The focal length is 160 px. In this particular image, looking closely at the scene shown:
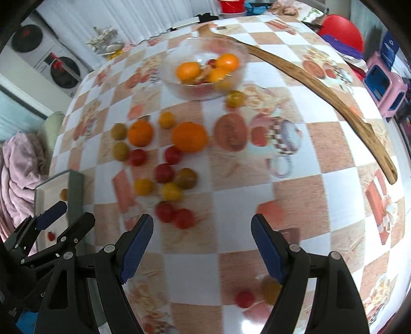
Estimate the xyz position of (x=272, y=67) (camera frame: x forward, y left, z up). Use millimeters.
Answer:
(190, -114, 172)

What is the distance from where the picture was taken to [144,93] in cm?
24.1

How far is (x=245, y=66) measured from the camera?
0.156m

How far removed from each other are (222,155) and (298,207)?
0.100 meters

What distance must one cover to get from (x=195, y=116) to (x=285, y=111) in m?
0.118

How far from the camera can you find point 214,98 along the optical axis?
7.69 inches

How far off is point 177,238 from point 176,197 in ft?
0.153

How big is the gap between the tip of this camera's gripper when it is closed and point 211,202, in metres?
0.037

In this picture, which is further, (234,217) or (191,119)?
(191,119)

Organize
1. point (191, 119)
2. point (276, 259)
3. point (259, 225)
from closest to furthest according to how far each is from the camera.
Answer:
point (276, 259) < point (259, 225) < point (191, 119)

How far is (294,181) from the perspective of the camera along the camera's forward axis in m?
0.147

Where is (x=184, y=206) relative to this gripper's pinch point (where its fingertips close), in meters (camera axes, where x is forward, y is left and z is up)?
(0.041, 0.019, 0.003)

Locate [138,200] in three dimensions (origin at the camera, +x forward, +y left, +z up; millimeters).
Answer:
(187, 80, -32)

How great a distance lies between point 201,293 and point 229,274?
0.040 meters

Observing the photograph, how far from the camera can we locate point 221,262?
14.5cm

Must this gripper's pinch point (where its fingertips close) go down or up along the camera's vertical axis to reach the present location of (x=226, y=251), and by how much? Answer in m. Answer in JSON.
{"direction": "down", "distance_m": 0.041}

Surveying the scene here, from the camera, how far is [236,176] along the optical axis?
0.164 meters

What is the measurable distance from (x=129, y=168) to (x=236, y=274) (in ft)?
0.621

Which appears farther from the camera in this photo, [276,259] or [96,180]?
[96,180]

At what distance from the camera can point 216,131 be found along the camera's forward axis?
18.4cm

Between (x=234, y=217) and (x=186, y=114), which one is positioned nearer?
(x=234, y=217)

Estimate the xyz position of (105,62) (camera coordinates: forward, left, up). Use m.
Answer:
(1.544, 1.418, 1.658)

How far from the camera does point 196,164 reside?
7.07 inches

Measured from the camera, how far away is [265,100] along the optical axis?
179mm

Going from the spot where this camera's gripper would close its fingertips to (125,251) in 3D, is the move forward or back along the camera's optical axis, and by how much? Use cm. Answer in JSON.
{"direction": "back", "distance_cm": 6.1}

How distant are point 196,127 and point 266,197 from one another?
4.01 inches

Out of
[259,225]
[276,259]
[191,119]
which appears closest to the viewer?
[276,259]
